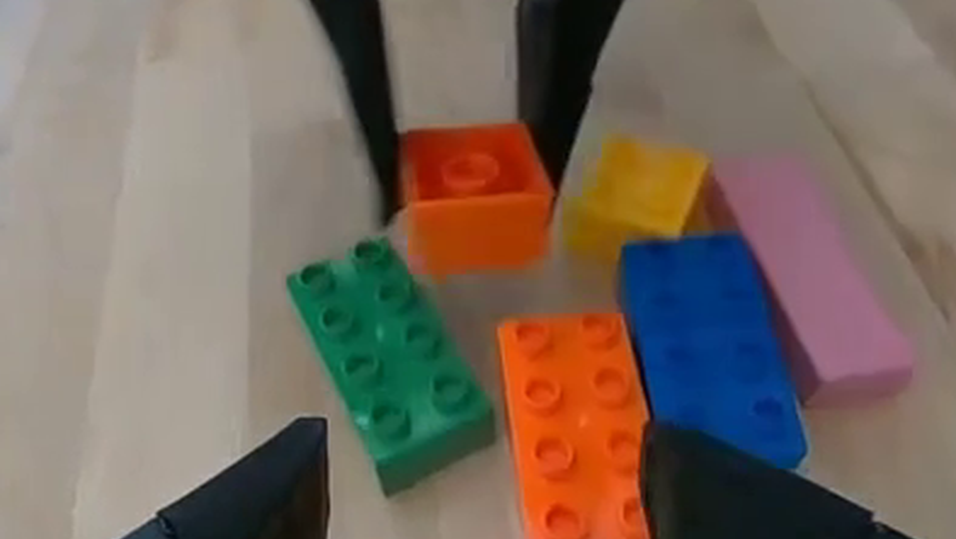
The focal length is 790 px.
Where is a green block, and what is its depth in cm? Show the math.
Location: (389, 362)
Opposite edges: (335, 387), (446, 334)
Size in the image = sqrt((446 - 335)^2 + (387 - 334)^2) = 123 px
True size: about 3.1 cm
Distance = focal length * true size / size in the image = 790 * 3.1 / 123 = 19.9 cm
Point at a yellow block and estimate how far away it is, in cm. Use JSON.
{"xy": [634, 195], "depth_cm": 21.8}
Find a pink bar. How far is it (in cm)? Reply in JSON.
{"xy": [814, 275], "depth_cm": 20.2}
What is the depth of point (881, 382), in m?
0.190
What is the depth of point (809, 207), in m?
0.216
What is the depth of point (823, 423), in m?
0.194
